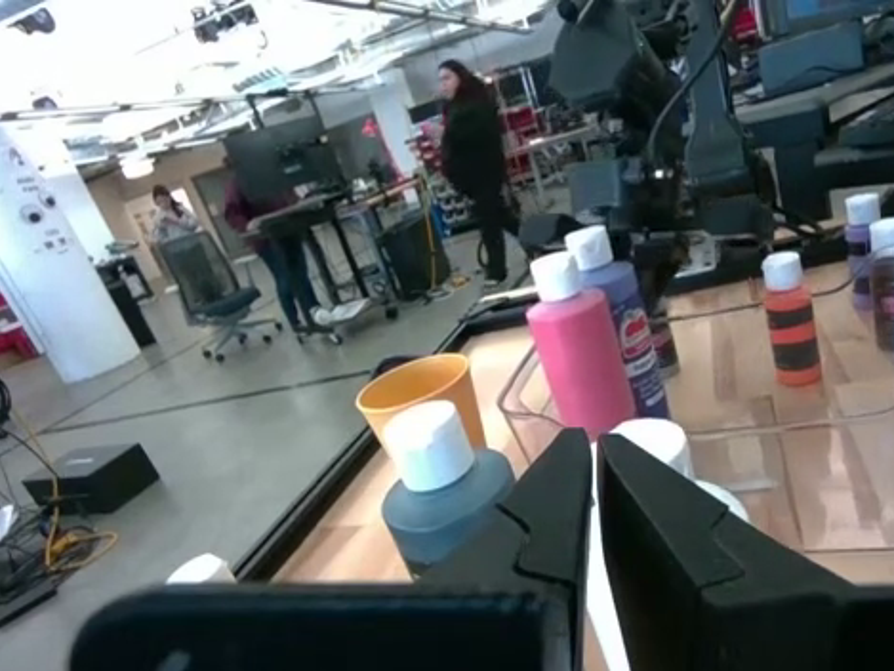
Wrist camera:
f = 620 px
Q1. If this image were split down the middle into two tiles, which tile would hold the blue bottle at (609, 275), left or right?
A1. right

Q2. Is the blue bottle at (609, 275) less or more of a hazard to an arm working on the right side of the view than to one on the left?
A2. more

